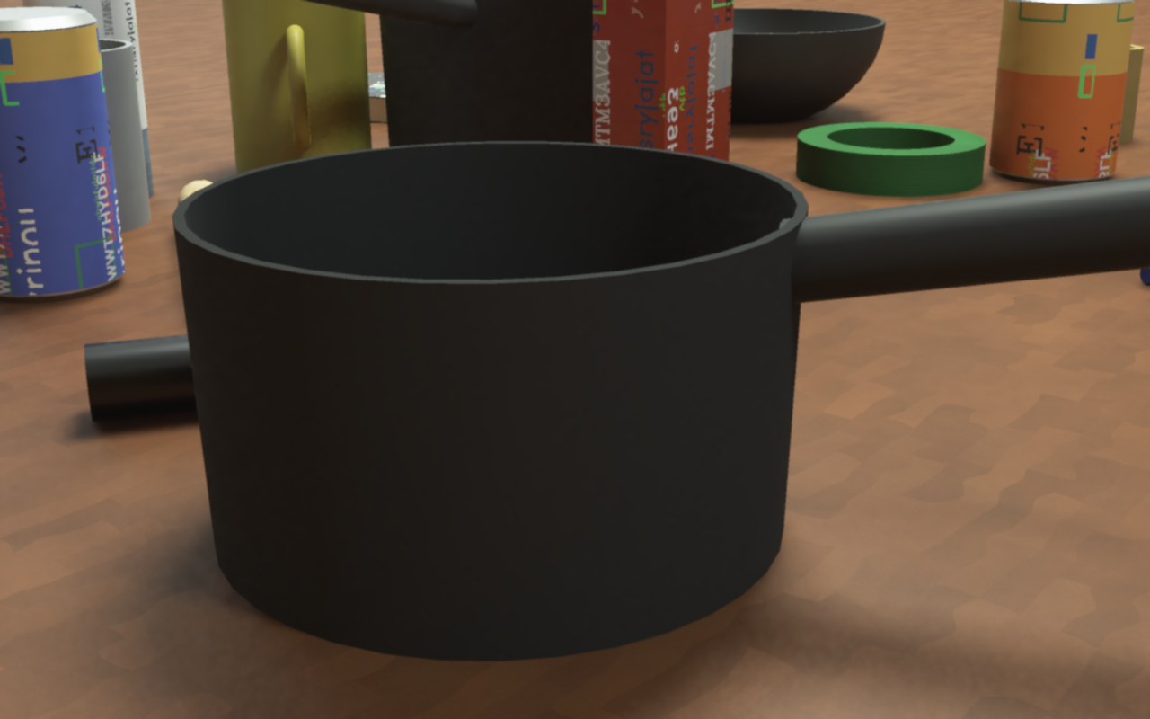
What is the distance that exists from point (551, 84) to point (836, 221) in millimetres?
481

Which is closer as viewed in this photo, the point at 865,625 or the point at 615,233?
the point at 865,625

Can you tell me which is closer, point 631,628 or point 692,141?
point 631,628

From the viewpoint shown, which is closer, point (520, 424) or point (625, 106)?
point (520, 424)

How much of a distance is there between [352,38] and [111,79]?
0.583 feet

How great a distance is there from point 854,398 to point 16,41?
37.0 centimetres

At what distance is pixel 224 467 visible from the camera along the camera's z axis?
362 mm

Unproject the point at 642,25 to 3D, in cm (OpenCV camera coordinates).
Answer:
(3.4, -16.6, 70.7)

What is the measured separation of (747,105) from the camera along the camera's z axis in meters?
1.023

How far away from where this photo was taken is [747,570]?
37.2cm

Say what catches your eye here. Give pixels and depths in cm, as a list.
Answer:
- mug (296,80): 81.3 cm

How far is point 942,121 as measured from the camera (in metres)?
1.059

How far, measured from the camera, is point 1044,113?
2.728 ft

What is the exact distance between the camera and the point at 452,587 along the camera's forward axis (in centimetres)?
33.5

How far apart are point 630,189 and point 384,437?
16.6cm

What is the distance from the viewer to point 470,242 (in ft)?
1.557

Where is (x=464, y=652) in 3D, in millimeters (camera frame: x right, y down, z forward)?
(-27, 70, 341)

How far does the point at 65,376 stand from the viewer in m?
0.537
